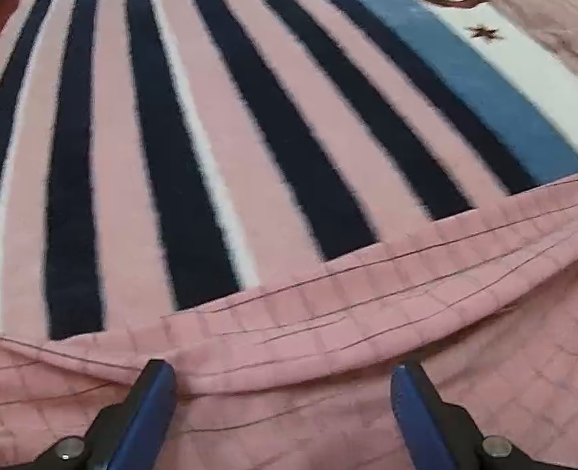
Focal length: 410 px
how far away is the pink checked pants at (354, 364) from the camera in this shot
Measure in centimetres. No need to be exact. Spell it out. Fourteen centimetres.
What's the distance to the spot at (55, 171) from the camera position in centimetres? No need to be exact. Spell it out. Twenty-four centimetres.
Who's closer to the camera, the spot at (164, 118) or the spot at (429, 270)? The spot at (429, 270).
Along the viewing direction, how far away is the spot at (573, 152) in centimetres? No need to be exact. Spell it out. Twenty-five centimetres.
Which is closest to the camera between the spot at (316, 458) and the spot at (556, 306)? The spot at (316, 458).
Length of the straight line joining the spot at (316, 458) and the pink checked pants at (354, 364) in centimetres? No need to be exact. Spell it out. Four centimetres.
